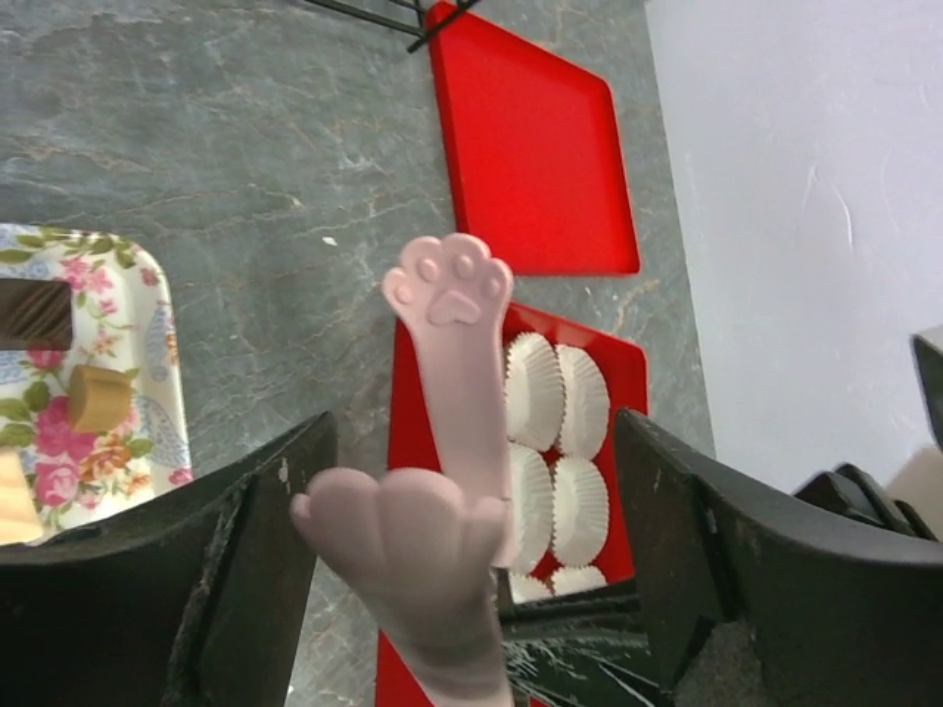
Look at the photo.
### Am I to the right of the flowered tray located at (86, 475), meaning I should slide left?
Yes

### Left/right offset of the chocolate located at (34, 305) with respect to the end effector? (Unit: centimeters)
Around 16.2 centimeters left.

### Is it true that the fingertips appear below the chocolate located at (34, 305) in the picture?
Yes.

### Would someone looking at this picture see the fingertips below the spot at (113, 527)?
No.

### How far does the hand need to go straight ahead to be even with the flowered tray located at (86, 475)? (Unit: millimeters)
28 millimeters more.

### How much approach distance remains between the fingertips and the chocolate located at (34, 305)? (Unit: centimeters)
6.8 centimeters or so.

